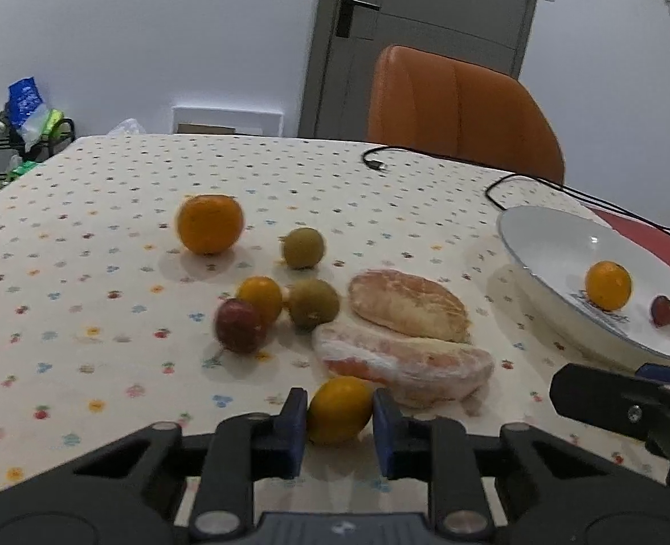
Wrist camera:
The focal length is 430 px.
Checking: how far is the spot at x=142, y=23 from the spot at x=249, y=329? (in centimeters) Leave out the unit.
174.6
Is the spot at x=380, y=175 or the spot at x=249, y=329 the nearer one?
spot at x=249, y=329
Which is closest to the camera between the spot at x=600, y=113 and the spot at x=142, y=23?
spot at x=600, y=113
camera distance: the spot at x=281, y=203 less than the spot at x=470, y=28? Answer yes or no.
Yes
Estimate the real-world distance between the spot at x=470, y=28 and the spot at x=281, y=203. (in centimeters) Leave out the unit.
162.0
